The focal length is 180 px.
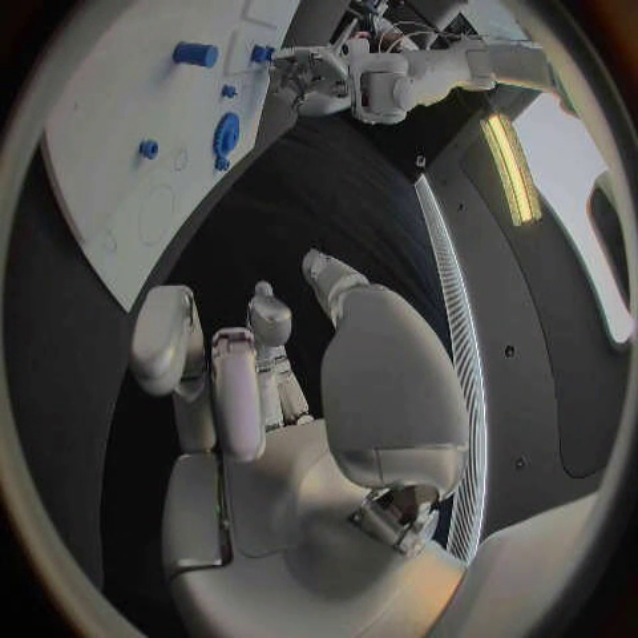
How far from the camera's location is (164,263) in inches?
8.74

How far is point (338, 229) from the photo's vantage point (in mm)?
944

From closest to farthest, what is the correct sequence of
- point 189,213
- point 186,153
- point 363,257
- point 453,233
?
point 186,153, point 189,213, point 363,257, point 453,233

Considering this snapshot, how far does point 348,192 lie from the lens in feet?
3.710

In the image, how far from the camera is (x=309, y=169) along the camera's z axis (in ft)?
3.288

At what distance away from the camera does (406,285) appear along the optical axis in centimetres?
111.0

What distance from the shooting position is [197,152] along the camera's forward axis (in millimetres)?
174

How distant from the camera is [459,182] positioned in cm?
142.2

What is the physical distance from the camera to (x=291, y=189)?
866 mm

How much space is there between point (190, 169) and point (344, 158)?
5.067 feet

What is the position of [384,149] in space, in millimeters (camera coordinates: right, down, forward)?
(1039, -1989, 2042)

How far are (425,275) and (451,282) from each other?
0.286 meters

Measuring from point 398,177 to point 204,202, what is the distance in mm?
2422

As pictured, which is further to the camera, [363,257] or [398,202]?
[398,202]

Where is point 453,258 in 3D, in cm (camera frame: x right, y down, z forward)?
(131.9, -46.4, 134.4)

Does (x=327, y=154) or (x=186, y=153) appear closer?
(x=186, y=153)

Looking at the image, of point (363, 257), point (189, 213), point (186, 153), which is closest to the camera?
point (186, 153)

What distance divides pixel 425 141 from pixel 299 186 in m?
2.388

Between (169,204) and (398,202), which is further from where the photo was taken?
(398,202)

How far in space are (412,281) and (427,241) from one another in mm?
796

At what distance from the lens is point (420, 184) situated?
2072 mm

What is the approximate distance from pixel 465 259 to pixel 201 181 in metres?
1.852

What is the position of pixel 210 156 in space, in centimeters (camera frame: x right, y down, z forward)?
(-16.0, -20.5, 20.9)
